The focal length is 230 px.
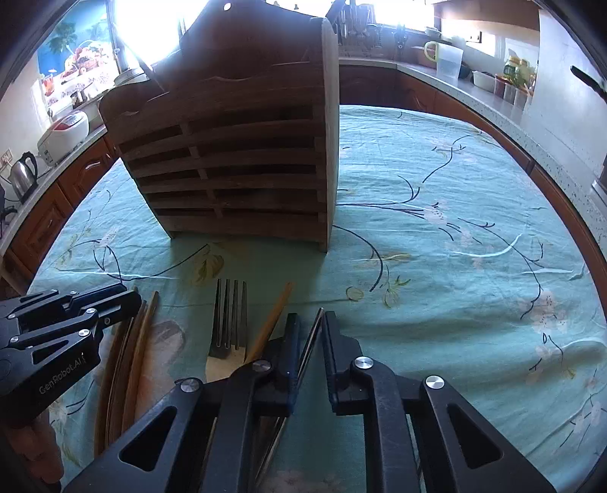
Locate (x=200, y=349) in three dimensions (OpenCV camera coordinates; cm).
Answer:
(-6.3, 5.3, 11.9)

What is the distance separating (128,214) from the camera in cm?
21.0

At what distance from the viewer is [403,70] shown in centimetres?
69.6

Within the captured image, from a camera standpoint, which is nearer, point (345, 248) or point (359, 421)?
point (359, 421)

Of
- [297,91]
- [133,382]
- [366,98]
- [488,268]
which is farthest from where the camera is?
[366,98]

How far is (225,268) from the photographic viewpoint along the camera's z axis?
0.153 m

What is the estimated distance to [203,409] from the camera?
60mm

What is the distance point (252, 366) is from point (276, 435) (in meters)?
0.048

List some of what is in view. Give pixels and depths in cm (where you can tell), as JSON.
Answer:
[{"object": "rice cooker", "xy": [65, 133]}, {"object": "kettle", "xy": [23, 175]}, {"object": "thin silver utensil", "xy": [307, 353], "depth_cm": 11.5}, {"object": "jug", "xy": [448, 61]}, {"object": "metal fork", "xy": [230, 319], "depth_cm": 12.9}, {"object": "slatted wooden utensil holder", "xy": [235, 159], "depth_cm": 11.1}]

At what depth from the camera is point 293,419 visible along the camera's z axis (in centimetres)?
9.5

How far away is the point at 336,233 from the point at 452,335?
4.12 inches

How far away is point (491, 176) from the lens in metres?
0.208

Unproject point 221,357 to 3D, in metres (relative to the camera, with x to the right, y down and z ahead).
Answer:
(-0.048, 0.055, 0.116)

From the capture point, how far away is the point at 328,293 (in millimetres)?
136

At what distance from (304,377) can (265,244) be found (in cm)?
9.4

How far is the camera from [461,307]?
0.120 meters

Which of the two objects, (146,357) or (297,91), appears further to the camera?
(146,357)

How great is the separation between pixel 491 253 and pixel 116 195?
1.464ft
